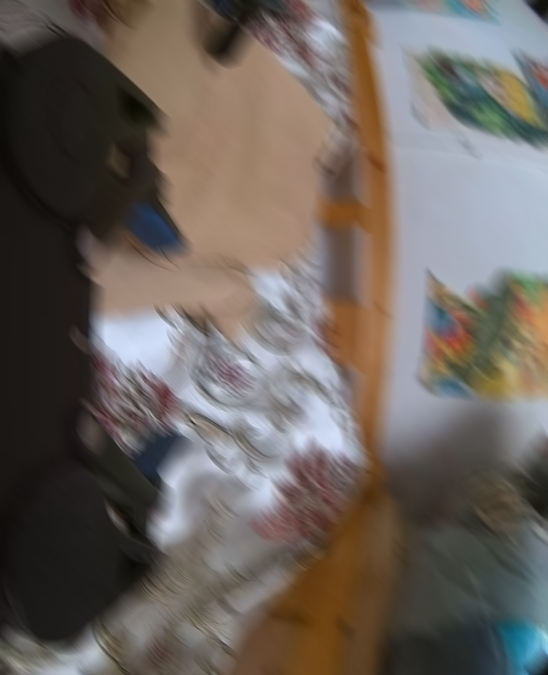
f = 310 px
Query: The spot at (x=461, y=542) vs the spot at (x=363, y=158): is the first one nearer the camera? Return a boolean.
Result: True
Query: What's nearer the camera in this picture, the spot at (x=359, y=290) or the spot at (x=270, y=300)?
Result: spot at (x=270, y=300)
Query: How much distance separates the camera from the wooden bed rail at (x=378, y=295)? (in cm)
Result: 52.2
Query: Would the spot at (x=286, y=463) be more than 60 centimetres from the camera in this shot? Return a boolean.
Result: False
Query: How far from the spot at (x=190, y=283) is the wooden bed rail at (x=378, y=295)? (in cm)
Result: 41.7
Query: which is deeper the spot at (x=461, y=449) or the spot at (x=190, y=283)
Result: spot at (x=461, y=449)
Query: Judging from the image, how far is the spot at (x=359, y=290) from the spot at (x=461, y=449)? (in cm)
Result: 41.4
